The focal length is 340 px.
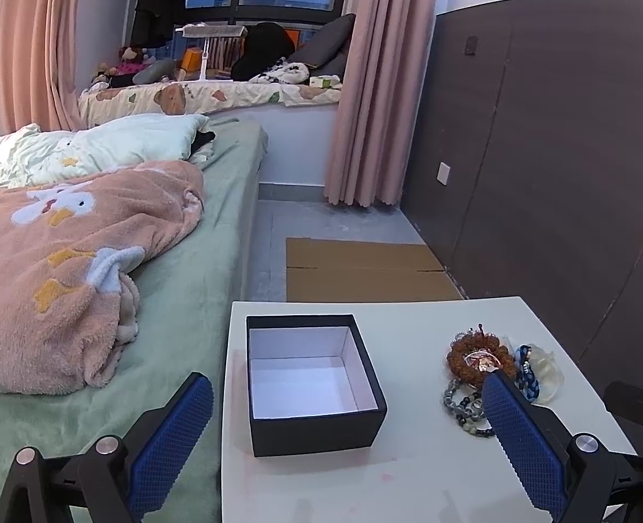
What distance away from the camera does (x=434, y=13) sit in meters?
1.417

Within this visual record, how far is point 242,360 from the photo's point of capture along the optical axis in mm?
341

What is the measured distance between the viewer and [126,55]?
1883mm

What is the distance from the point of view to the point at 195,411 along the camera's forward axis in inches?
3.67

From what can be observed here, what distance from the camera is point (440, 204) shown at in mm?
1499

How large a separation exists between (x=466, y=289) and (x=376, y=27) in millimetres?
1297

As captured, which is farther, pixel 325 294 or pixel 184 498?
pixel 325 294

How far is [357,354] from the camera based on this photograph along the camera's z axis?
0.300 metres

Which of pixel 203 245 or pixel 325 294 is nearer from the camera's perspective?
pixel 203 245

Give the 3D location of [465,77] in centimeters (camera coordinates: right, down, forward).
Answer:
(61.5, -82.1, 122.7)

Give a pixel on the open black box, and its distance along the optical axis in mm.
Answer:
(310,384), 322 mm

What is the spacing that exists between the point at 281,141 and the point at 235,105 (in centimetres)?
32.8

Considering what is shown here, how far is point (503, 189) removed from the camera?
3.384ft

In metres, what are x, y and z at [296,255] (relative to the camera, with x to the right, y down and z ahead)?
(-0.105, -0.025, 1.427)

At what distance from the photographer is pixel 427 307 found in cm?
45.2

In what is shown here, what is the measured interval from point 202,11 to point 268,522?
2.928 m

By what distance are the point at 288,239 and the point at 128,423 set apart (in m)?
1.310
